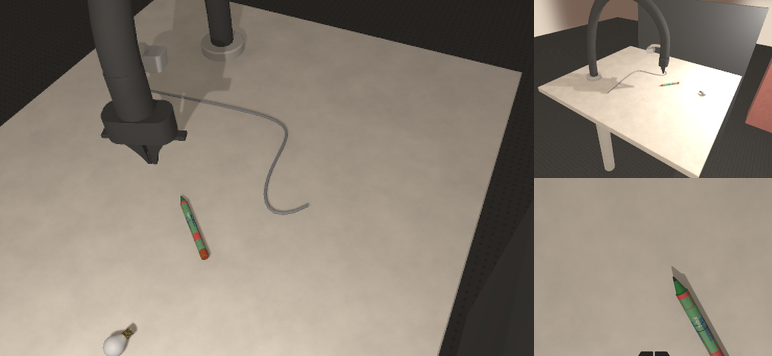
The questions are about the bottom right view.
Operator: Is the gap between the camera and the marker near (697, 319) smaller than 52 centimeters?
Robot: yep
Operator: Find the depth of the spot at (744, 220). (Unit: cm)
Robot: 20.9
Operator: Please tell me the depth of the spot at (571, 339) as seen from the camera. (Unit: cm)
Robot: 22.8
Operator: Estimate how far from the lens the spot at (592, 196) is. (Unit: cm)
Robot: 20.2
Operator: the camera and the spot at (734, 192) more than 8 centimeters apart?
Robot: yep
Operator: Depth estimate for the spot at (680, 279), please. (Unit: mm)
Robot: 218
